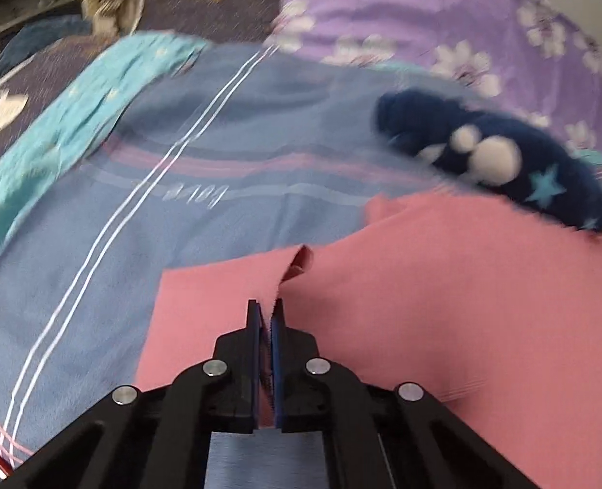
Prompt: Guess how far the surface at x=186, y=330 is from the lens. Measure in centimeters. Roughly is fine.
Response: That's 14 centimeters.

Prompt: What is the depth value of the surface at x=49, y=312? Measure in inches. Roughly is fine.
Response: Looks like 7 inches.

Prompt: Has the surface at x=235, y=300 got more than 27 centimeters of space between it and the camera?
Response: No.

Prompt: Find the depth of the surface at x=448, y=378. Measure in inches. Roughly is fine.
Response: It's roughly 5 inches from the lens.

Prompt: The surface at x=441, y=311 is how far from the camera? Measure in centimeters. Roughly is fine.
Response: Somewhere near 15 centimeters.

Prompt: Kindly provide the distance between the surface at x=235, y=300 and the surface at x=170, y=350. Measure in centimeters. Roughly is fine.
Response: My estimate is 5 centimeters.

